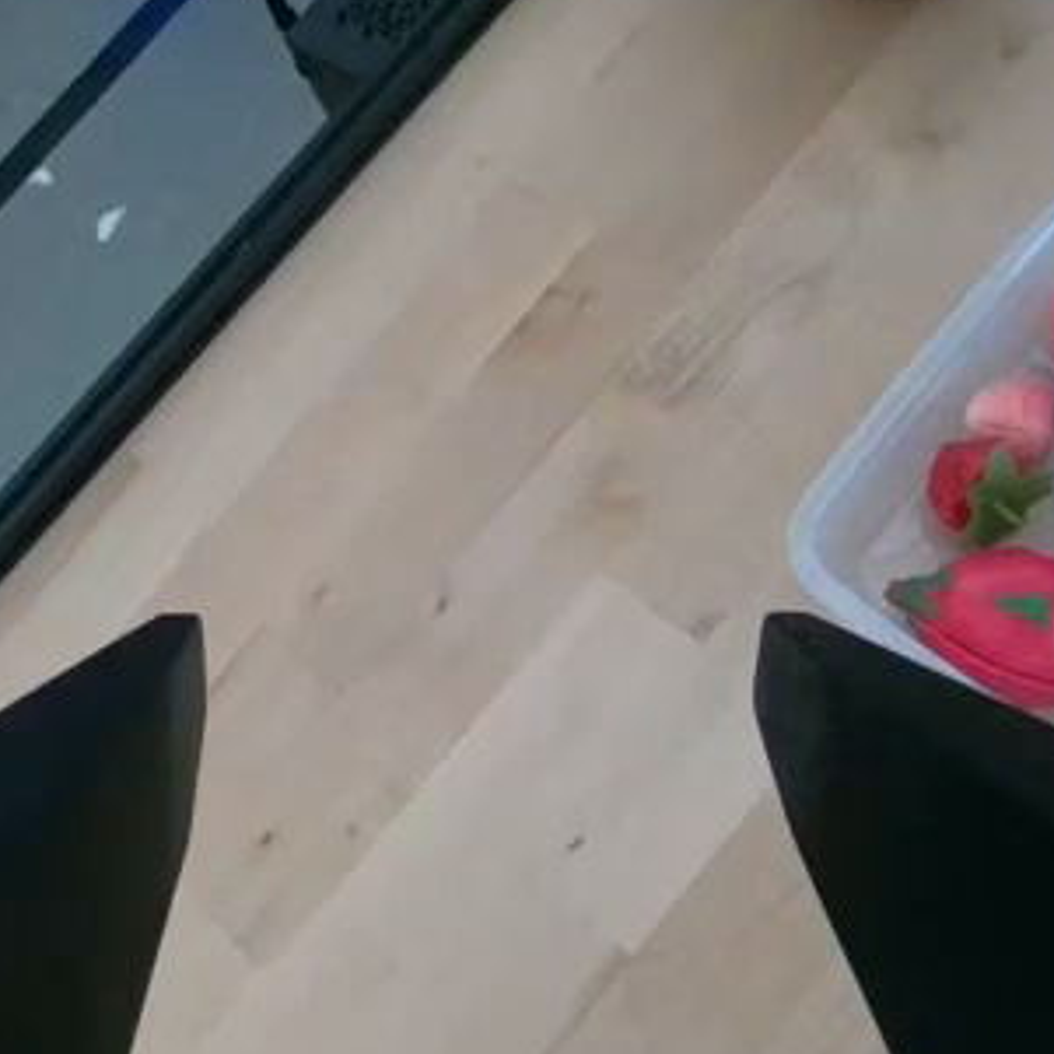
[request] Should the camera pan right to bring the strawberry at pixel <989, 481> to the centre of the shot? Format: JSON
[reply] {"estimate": "yes"}
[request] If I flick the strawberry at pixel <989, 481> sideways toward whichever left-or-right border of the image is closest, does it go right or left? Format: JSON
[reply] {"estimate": "right"}
